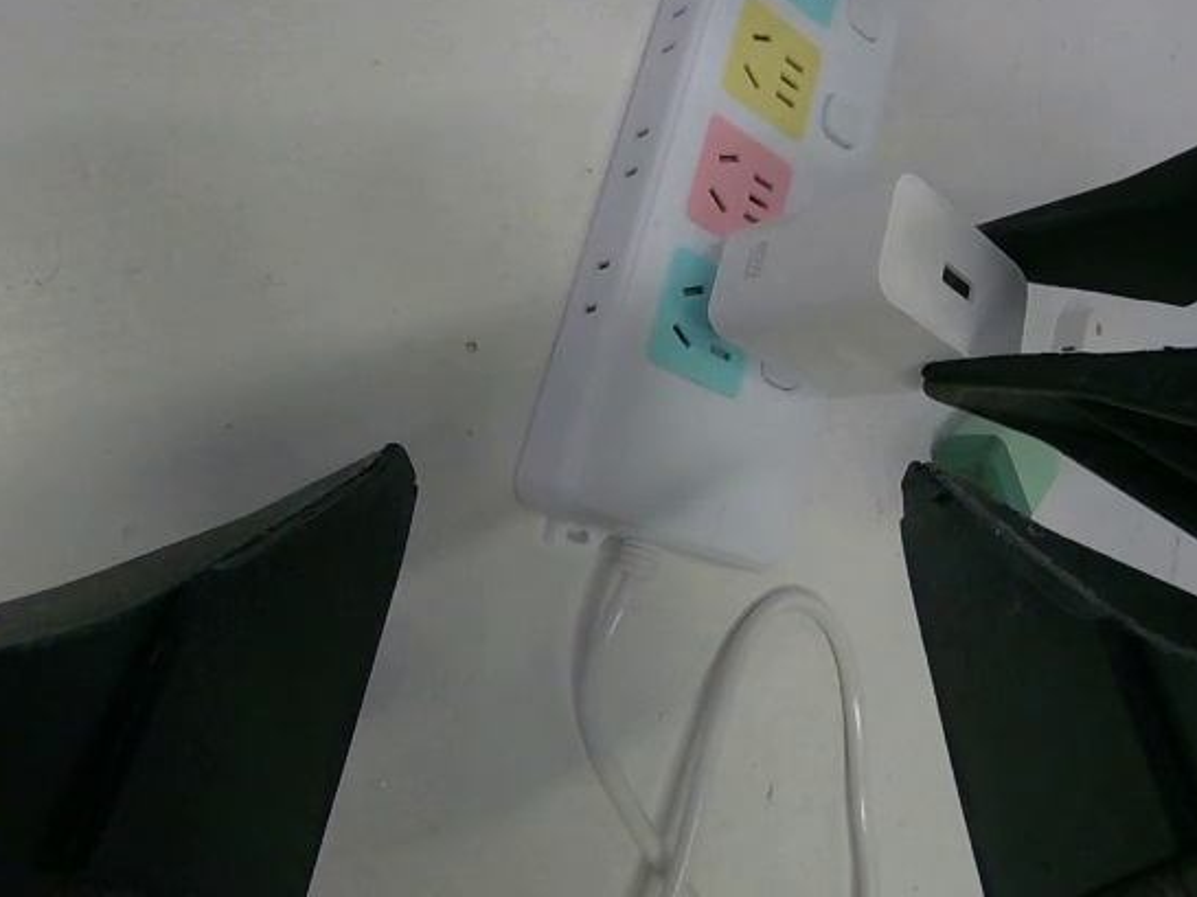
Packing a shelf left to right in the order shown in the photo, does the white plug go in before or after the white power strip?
after
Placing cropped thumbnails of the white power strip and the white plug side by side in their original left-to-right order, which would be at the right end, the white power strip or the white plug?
the white plug
